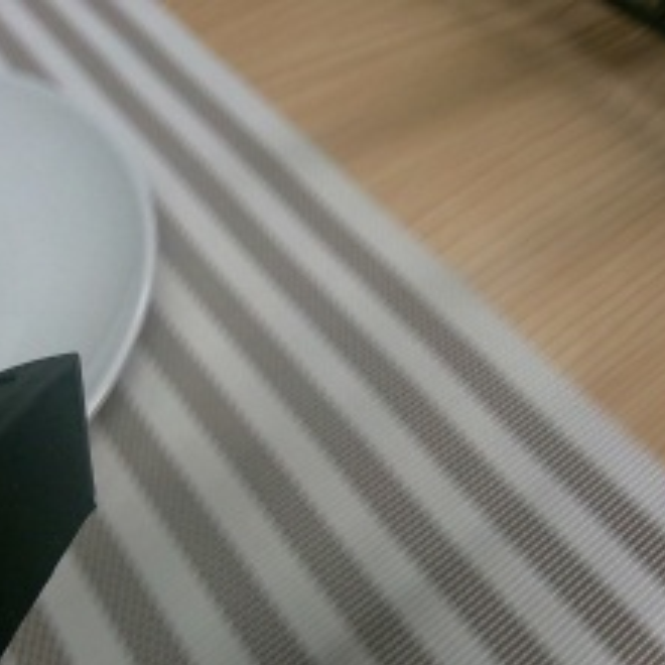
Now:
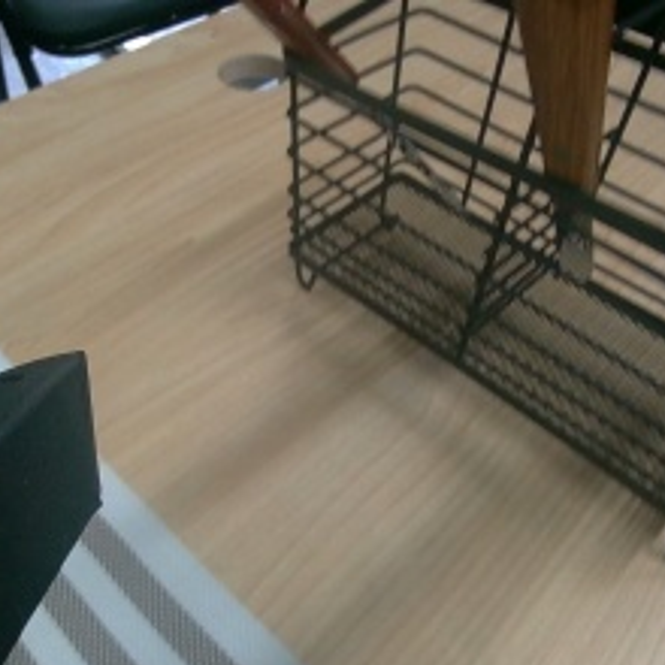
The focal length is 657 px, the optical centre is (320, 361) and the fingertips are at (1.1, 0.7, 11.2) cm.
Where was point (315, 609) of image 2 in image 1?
[482, 241]
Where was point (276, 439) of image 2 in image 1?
[445, 105]
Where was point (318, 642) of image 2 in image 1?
[483, 267]
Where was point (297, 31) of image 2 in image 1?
out of view
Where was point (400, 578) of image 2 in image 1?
[572, 229]
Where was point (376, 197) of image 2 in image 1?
out of view
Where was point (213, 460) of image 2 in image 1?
[380, 113]
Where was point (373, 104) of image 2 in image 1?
out of view
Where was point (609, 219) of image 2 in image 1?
out of view
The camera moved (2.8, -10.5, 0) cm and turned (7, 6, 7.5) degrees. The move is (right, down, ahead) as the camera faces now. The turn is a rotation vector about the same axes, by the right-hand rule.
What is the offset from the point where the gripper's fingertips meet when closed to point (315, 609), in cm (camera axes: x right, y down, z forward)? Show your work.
Same point in image 1: (482, 241)
Lens distortion: small
With the camera's turn undone = (482, 241) rotated by (-7, -6, -7.5) degrees = (398, 309)
Shift in y = 309 − 609 = -300 px
Pixels from centre = 309 − 361 = -52 px
Depth = (focal length × move down − pixels from centre × move ahead) / shift = (657 × (-10.5) − (-52) × 0) / (-300) = (-6898.5 − 0) / (-300) = -6898.5 / (-300) = 23.0 cm
Right of the camera = (x − centre x) × depth / focal length = (315 − 320) × 23.0 / 657 = -0.2 cm
Down from the camera = (y − centre y) × depth / focal length = (609 − 361) × 23.0 / 657 = 8.7 cm
Offset = (right, down, depth) − fingertips = (-0.2, 8.7, 23.0) − (1.1, 0.7, 11.2) = (-1.3, 8.0, 11.8) cm
Would closing now pinch that exact spot? no
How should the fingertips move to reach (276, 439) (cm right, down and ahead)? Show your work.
Same point in image 1: (445, 105)
Lens distortion: small
With the camera's turn undone = (445, 105) rotated by (-7, -6, -7.5) degrees = (344, 187)
Shift in y = 187 − 439 = -252 px
Pixels from centre = 187 − 361 = -174 px
Depth = (focal length × move down − pixels from centre × move ahead) / shift = (657 × (-10.5) − (-174) × 0) / (-252) = (-6898.5 − 0) / (-252) = -6898.5 / (-252) = 27.4 cm
Right of the camera = (x − centre x) × depth / focal length = (276 − 320) × 27.4 / 657 = -1.8 cm
Down from the camera = (y − centre y) × depth / focal length = (439 − 361) × 27.4 / 657 = 3.3 cm
Offset = (right, down, depth) − fingertips = (-1.8, 3.3, 27.4) − (1.1, 0.7, 11.2) = (-2.9, 2.6, 16.2) cm
Would closing now pinch that exact spot? no
